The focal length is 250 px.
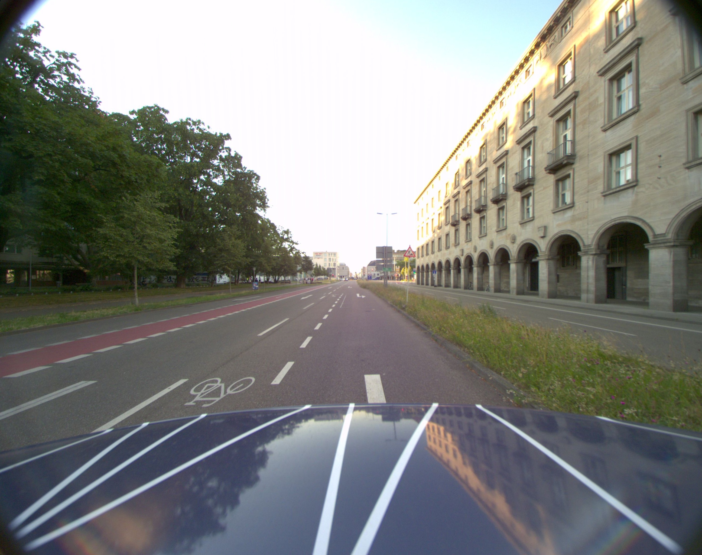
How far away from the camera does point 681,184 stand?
11.0m

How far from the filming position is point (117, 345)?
6.69m

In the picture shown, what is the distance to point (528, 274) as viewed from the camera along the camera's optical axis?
84.2 ft

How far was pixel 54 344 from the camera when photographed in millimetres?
6993

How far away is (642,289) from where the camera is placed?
15549 millimetres

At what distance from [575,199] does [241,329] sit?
70.3 ft

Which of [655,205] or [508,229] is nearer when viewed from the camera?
[655,205]

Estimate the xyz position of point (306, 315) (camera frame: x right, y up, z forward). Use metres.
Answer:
(-2.13, -1.61, 11.48)

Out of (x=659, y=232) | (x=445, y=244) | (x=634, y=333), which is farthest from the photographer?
(x=445, y=244)

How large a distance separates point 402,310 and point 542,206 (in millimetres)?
16806

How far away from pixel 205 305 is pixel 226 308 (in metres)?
2.98

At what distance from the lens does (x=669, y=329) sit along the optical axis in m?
8.76

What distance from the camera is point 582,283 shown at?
52.1ft

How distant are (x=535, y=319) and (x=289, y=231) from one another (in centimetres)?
5713

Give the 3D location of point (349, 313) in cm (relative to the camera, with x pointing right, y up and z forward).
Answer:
(-13, -155, 1149)

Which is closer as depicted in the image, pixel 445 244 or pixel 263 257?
pixel 263 257

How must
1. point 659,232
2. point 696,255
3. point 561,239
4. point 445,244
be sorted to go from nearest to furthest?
1. point 659,232
2. point 696,255
3. point 561,239
4. point 445,244

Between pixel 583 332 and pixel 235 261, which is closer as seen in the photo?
pixel 583 332

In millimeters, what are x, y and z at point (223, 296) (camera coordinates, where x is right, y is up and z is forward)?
(-12126, -1526, 23090)

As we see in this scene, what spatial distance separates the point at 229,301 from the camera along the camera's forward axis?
770 inches

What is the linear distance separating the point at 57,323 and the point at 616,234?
31.4 m

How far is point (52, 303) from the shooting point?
14544mm

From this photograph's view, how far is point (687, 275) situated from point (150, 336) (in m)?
25.2
